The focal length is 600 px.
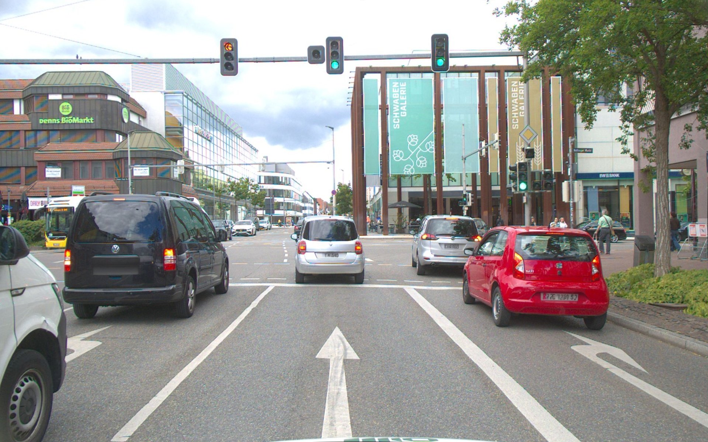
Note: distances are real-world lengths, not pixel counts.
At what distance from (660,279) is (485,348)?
5212 millimetres

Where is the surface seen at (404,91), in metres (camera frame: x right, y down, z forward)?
(3.57, -9.60, 47.74)

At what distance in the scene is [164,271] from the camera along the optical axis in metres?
8.55

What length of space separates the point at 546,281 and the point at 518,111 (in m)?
41.9

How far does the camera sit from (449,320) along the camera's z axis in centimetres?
920

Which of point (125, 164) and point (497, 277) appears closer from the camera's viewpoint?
point (497, 277)

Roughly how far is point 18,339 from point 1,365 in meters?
0.18

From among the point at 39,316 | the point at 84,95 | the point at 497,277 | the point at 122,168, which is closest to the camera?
the point at 39,316

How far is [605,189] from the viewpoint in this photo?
51.8 metres

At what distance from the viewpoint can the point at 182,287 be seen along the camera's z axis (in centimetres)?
882

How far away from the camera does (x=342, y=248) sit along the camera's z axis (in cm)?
1351

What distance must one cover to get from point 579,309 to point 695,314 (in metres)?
1.78

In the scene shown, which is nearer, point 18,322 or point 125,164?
point 18,322

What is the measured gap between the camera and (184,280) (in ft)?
30.1

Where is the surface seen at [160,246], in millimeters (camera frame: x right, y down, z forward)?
(-2874, 398, 8579)

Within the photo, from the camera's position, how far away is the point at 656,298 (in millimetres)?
9878

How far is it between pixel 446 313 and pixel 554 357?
3214 mm

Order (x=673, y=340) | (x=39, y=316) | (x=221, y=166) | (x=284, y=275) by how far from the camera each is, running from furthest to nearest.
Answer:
1. (x=221, y=166)
2. (x=284, y=275)
3. (x=673, y=340)
4. (x=39, y=316)

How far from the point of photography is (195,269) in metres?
9.65

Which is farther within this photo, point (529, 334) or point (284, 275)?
point (284, 275)

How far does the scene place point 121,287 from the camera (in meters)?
8.46

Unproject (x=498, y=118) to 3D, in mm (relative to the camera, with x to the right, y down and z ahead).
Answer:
(11182, -7654, 48067)

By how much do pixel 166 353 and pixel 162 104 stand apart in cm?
7272
